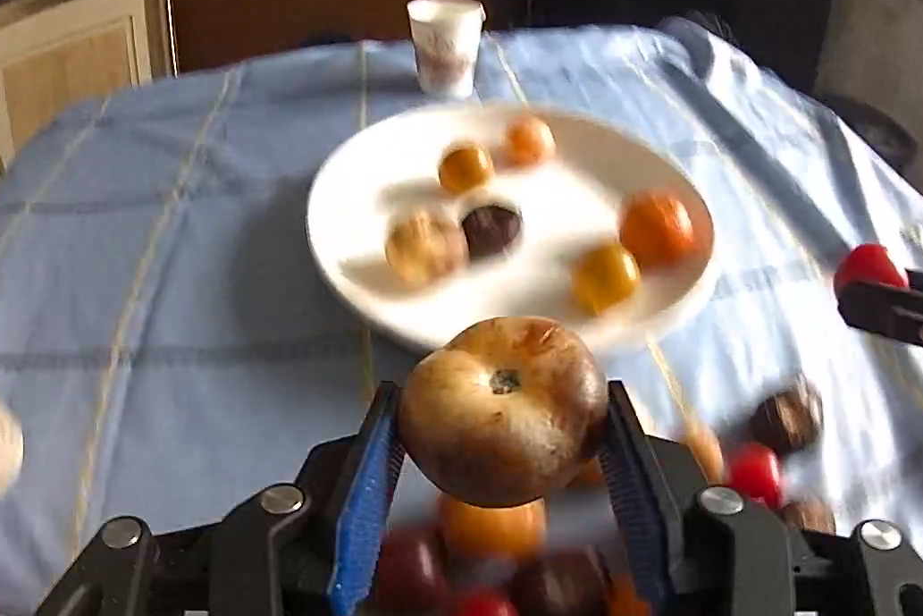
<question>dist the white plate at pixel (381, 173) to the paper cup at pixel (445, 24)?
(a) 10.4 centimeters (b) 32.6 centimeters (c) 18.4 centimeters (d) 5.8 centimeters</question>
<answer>c</answer>
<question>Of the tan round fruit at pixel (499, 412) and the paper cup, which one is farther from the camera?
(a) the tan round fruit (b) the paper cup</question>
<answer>b</answer>
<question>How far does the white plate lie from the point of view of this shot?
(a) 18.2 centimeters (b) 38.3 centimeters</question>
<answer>b</answer>
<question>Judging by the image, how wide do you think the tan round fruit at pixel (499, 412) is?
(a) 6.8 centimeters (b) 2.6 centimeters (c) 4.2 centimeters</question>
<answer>c</answer>
